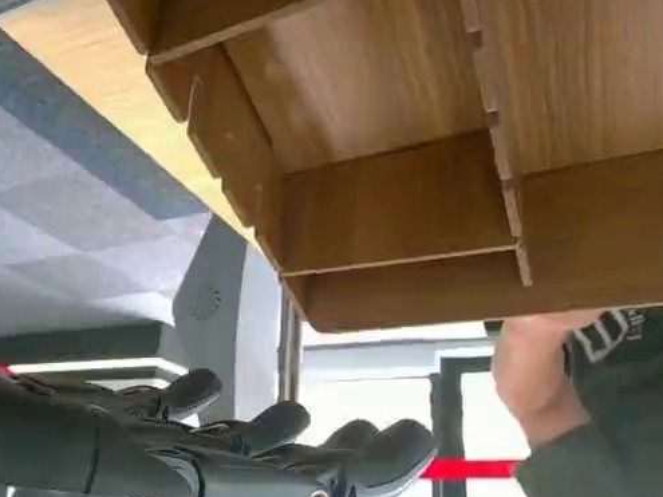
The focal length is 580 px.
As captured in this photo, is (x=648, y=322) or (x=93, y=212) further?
(x=93, y=212)

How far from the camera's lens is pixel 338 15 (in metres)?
0.21

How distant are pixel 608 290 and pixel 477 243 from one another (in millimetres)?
49

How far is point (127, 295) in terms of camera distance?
8.994 ft

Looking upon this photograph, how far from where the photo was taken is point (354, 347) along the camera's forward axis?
3404mm

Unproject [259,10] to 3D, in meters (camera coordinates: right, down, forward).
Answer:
(-0.021, -0.069, 0.171)

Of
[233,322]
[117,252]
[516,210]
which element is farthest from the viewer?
[117,252]

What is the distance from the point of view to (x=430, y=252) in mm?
219

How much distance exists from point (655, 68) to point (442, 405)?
10.954ft

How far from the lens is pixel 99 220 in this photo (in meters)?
2.07

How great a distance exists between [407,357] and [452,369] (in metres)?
0.31

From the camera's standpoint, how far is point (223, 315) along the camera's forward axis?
1304 mm

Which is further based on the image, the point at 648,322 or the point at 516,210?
the point at 648,322

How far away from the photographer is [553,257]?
22.7 cm

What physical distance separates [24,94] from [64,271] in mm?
1233

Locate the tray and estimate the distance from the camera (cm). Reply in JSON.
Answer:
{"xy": [627, 63], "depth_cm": 21.0}

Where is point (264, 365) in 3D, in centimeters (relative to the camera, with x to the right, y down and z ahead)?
(-16.3, 28.1, 137.6)

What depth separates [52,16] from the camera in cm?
26.8
